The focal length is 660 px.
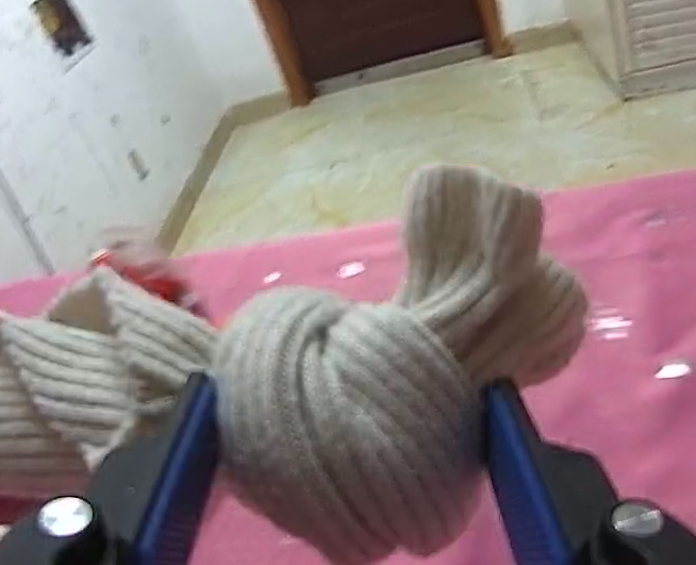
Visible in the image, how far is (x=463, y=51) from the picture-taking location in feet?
8.02

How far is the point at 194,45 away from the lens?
96.28 inches

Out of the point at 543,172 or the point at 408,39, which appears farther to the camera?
the point at 408,39

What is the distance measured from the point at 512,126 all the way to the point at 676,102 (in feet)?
1.72

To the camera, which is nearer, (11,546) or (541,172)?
(11,546)

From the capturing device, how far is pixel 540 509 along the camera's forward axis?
0.275ft

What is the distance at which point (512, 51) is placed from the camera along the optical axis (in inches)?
93.27

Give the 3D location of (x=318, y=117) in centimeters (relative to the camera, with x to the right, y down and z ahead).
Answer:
(-11.2, -62.6, 244.1)

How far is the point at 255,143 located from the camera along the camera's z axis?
2442 mm

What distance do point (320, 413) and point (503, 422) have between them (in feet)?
0.10

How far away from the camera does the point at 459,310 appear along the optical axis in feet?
0.39

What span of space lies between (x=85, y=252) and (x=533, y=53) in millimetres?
1751

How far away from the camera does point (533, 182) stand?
1.68 metres

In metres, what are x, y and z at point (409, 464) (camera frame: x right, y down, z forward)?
(0.010, 0.030, 0.106)

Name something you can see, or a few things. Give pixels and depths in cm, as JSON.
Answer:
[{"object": "knotted cream knit sock", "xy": [340, 388], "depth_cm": 10.9}, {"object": "table", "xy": [657, 418], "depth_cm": 21.8}]

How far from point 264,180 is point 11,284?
5.803 feet

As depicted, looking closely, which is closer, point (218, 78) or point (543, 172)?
point (543, 172)

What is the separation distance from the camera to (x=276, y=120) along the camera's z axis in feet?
8.34
